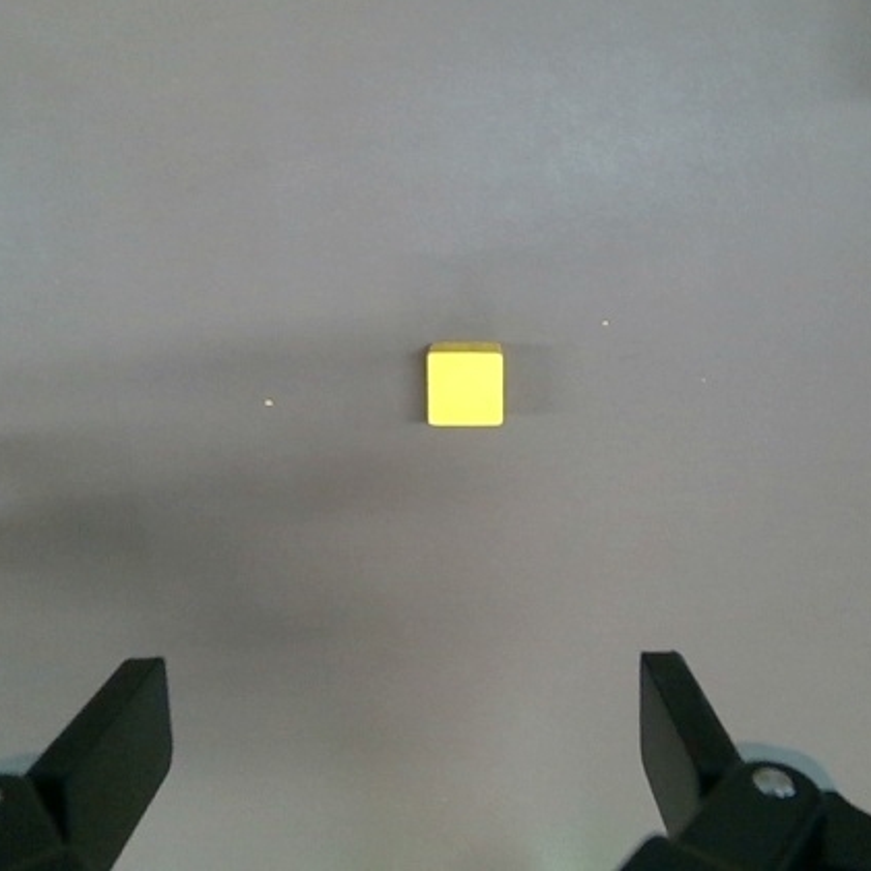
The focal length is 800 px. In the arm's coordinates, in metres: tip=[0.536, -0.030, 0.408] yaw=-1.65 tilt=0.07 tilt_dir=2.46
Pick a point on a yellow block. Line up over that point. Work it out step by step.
Yellow block: at (464, 373)
Where the gripper would land: (458, 371)
Error right in the picture ≈ 0.004 m
Error up in the picture ≈ -0.002 m
Picture right, in the arm's axes = (cos(yaw), sin(yaw)) = (cos(-1.65), sin(-1.65)) = (-0.079, -0.997)
Picture up, in the arm's axes = (-sin(yaw), cos(yaw)) = (0.997, -0.079)
Move = error right × picture right + error up × picture up = 0.004 × (-0.079, -0.997) + (-0.002) × (0.997, -0.079) = (-0.002, -0.004) m
New position = tip + move = (0.536, -0.030) + (-0.002, -0.004) = (0.534, -0.034) m
Distance to move = √((-0.002)² + (-0.004)²) = 0.004 m
Lined up before the move (within 0.02 m)? 0.004 < 0.02, so yes
